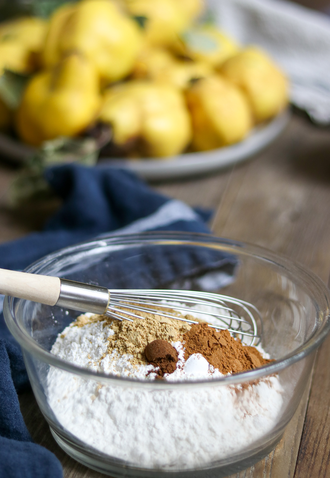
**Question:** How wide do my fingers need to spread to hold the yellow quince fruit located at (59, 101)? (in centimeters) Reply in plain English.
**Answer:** Measured across, the yellow quince fruit located at (59, 101) comes to 7.1 cm.

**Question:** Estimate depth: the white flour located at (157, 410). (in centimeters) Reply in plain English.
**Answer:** Relative to the camera, the white flour located at (157, 410) sits at a depth of 39.1 cm.

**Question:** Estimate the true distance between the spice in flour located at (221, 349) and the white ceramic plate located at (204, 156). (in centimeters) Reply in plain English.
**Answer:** The spice in flour located at (221, 349) and the white ceramic plate located at (204, 156) sit about 36.8 cm from each other.

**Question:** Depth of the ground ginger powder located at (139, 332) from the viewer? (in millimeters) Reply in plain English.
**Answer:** The ground ginger powder located at (139, 332) sits 439 mm from the camera.

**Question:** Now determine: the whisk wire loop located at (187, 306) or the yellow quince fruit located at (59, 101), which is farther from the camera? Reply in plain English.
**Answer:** Ranking the whisk wire loop located at (187, 306) and the yellow quince fruit located at (59, 101) by depth, the farther comes out as the yellow quince fruit.

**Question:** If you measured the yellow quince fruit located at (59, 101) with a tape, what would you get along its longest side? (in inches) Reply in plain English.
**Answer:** The longest side of the yellow quince fruit located at (59, 101) is approximately 4.0 in.

